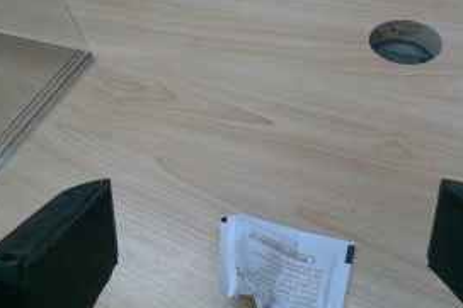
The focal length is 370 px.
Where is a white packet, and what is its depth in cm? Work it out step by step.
Location: (285, 264)
Edges: (222, 262), (344, 295)
Span in the image = sqrt((344 - 222)**2 + (295 - 262)**2) = 126 px
True span ~ 5.9 cm
Distance from the camera = focal length * true span / span in the image = 370 * 5.9 / 126 = 17.3 cm
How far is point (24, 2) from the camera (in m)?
0.27
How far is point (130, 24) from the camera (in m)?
0.31
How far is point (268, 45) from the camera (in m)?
0.28
